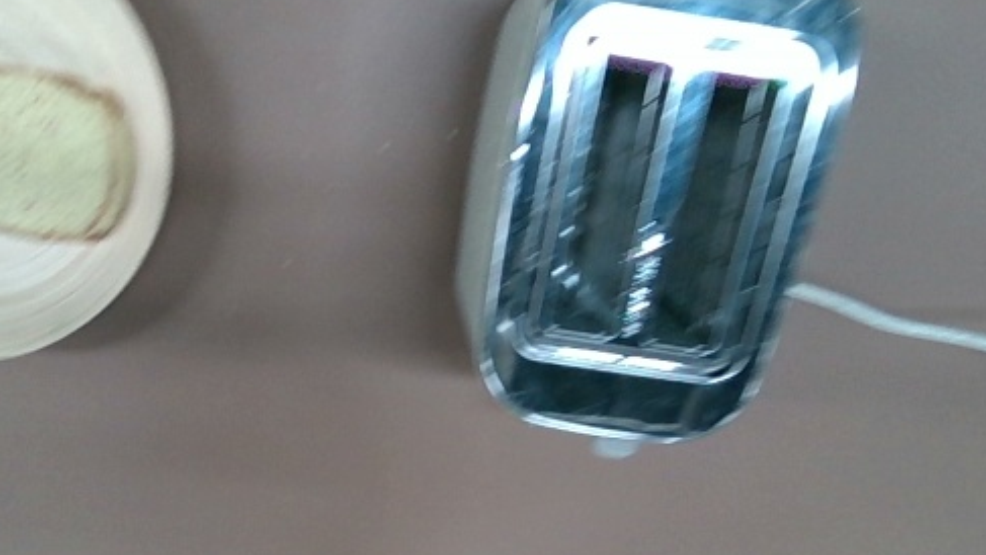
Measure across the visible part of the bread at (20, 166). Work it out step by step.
Actual size: about 11.4 cm
Edge pixels: (10, 234), (34, 72)
Apparent size = sqrt((34 - 10)^2 + (234 - 72)^2) = 164 px
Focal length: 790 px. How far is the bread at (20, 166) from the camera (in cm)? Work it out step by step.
Distance = focal length * actual size / apparent size = 790 * 11.4 / 164 = 54.9 cm
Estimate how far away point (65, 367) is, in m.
0.604
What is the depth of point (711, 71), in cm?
36.3
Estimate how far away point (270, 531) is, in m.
0.637
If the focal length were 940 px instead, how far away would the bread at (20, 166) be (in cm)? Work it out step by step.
Distance = focal length * actual size / apparent size = 940 * 11.4 / 164 = 65.3 cm
